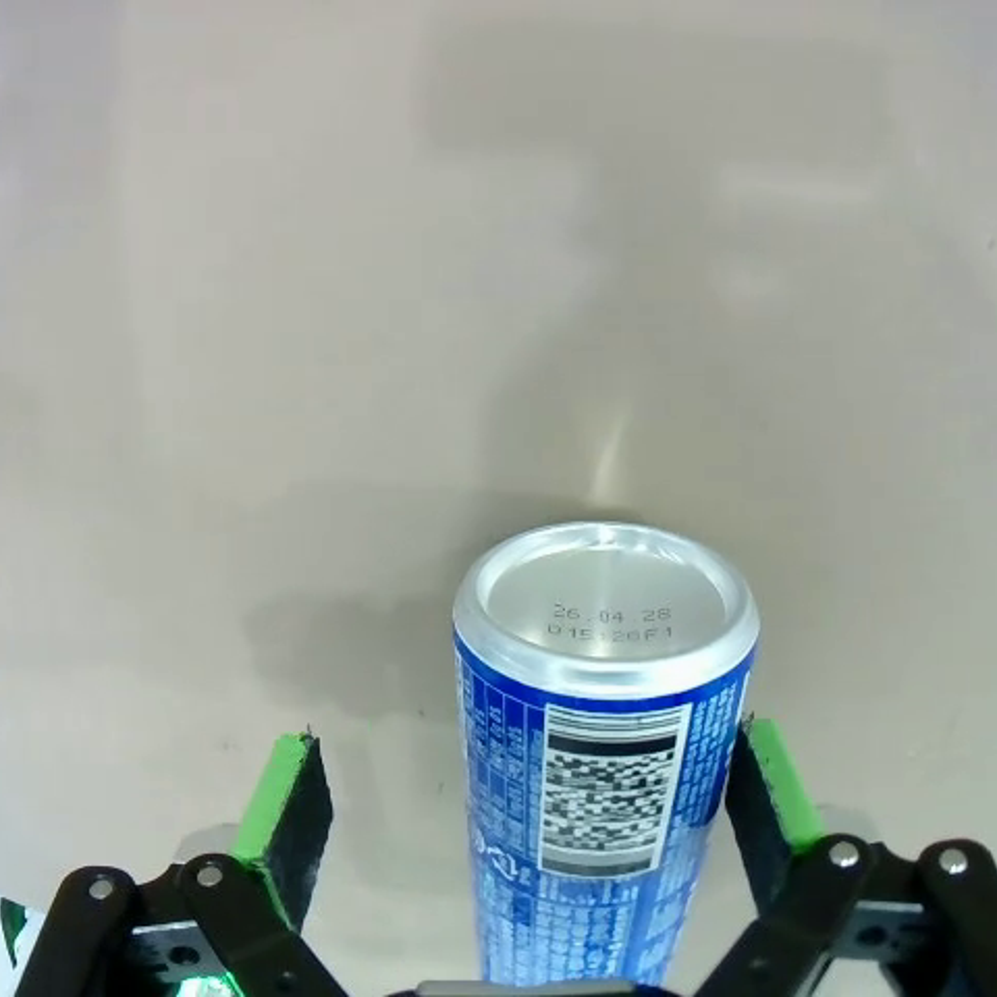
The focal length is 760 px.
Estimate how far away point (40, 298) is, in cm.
14.1
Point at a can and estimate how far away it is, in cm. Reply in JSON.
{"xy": [603, 634], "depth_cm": 12.5}
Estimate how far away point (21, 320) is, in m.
0.144
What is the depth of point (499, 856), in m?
0.142
